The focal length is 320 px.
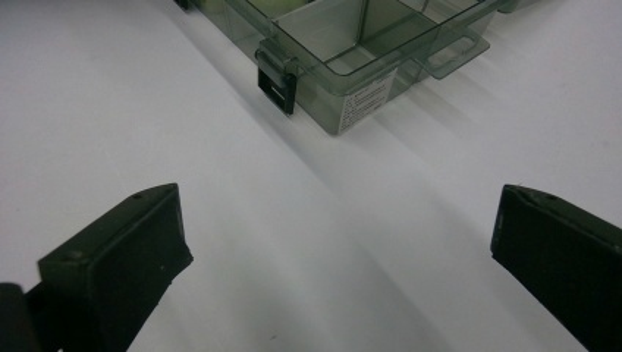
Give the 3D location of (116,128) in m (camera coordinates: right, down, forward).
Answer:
(-0.100, -0.024, 0.164)

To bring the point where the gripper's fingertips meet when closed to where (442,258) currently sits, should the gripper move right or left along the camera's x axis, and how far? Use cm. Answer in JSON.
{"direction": "right", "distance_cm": 4.7}

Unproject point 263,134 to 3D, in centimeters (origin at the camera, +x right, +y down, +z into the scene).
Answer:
(-2.4, -2.1, 16.5)

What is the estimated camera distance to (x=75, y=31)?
20.3cm

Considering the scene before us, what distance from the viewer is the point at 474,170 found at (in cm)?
15.9

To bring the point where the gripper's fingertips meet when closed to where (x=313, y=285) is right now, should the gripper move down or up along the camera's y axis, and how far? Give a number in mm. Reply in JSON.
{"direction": "down", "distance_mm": 37}

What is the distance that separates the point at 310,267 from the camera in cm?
13.1

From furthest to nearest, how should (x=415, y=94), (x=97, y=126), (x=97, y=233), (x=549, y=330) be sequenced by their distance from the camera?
(x=415, y=94), (x=97, y=126), (x=549, y=330), (x=97, y=233)

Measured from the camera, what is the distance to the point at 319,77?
13.7cm

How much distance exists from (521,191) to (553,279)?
2.2 centimetres

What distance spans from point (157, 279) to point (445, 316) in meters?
0.105

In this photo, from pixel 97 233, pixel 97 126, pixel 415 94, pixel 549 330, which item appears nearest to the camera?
pixel 97 233

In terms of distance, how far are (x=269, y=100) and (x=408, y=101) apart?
0.079m

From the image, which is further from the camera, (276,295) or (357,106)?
(357,106)

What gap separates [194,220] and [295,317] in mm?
60

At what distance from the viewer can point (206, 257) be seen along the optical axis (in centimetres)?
13.1

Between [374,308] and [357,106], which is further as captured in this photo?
[357,106]

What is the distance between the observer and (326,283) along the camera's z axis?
0.418 ft

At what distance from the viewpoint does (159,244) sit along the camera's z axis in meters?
0.073

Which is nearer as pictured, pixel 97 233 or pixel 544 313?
pixel 97 233

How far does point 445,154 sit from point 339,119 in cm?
5.9

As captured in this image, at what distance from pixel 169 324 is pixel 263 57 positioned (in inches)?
4.80

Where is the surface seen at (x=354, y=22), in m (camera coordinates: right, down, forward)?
(0.025, -0.089, 0.184)

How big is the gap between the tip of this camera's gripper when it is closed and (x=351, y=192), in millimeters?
39

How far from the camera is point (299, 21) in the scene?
6.27 inches

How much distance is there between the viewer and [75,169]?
0.150 m

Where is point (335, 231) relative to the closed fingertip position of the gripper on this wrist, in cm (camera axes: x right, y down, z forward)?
(0.2, 1.8, 2.7)
